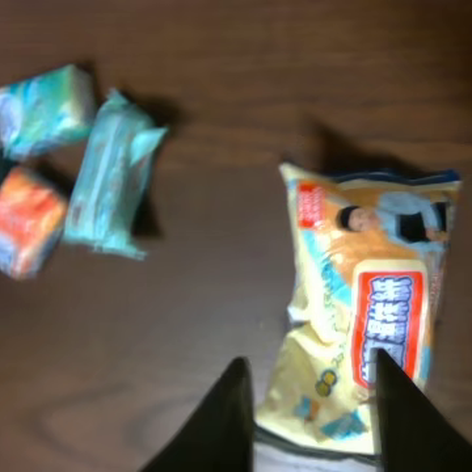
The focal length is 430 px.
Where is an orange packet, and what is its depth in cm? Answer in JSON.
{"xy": [20, 224], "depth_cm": 33.7}
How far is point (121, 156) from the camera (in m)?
0.310
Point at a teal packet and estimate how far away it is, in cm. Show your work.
Location: (113, 178)
Edges: (82, 166), (149, 178)
Size in the image = √((149 − 82)² + (178 − 166)²) = 68 px
Actual size ≈ 5.1 cm
Depth = focal length × actual size / size in the image = 430 × 5.1 / 68 = 32.2 cm
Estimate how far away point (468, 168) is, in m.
0.314
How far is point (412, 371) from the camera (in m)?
0.275
